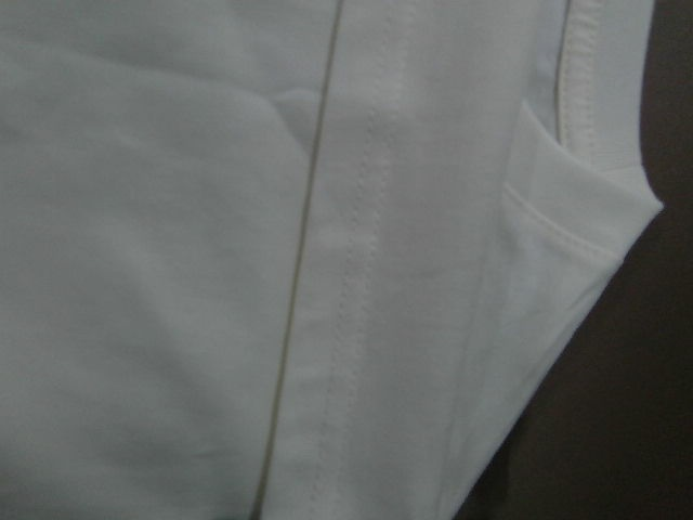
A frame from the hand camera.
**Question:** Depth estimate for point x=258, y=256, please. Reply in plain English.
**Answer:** Close to 13 centimeters.

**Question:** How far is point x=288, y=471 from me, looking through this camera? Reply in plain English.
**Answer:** That's 14 centimeters.

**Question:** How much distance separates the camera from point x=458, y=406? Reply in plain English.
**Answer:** 15 centimeters from the camera.

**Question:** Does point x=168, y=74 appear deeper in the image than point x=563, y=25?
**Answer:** No

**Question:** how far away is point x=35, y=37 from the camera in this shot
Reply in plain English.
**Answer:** About 12 centimeters.

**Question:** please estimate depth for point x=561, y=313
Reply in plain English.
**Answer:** Estimated at 15 centimeters.

